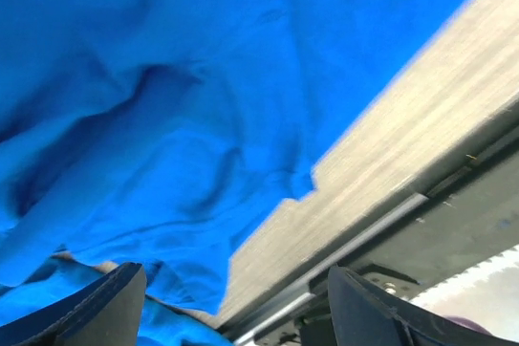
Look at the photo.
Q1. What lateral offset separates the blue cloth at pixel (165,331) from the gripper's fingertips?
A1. My estimate is 7.3 centimeters to the left.

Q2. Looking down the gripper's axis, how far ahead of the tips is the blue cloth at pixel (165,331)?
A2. Something like 7.1 centimeters.

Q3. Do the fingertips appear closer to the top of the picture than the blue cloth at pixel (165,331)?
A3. Yes.

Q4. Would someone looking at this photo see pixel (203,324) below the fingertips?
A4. Yes.

